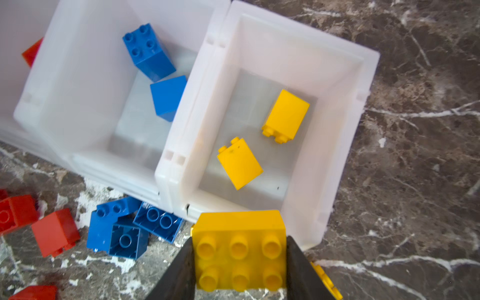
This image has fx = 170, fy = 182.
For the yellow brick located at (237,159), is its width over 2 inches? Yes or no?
no
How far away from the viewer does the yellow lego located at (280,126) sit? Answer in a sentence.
I'd say 6.7 inches.
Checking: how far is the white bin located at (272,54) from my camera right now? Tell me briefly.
Roughly 6.2 inches from the viewpoint.
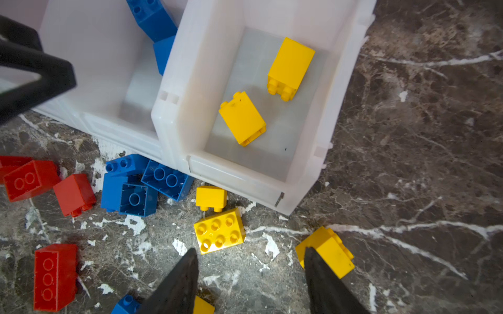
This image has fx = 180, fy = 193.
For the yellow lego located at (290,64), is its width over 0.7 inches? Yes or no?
yes
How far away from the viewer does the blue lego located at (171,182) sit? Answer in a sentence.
I'd say 7.7 inches.
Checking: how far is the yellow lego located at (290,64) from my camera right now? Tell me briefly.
Roughly 6.6 inches from the viewpoint.
